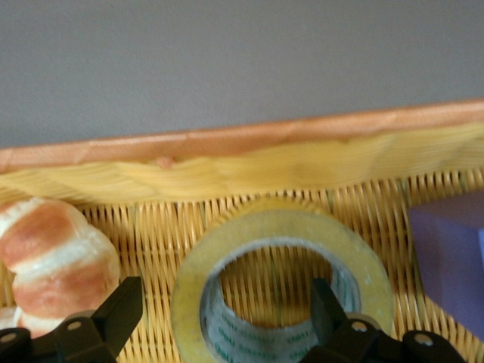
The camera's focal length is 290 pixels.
- sideways offset the brown-and-white striped bread roll @ (x=53, y=257) vs gripper
Give it in metres.
= 0.098 left
- Please report the up or down distance, in the wrist camera image, between the gripper's pointing line and the brown-and-white striped bread roll @ (x=53, y=257). Give it in metres.
= 0.021 up
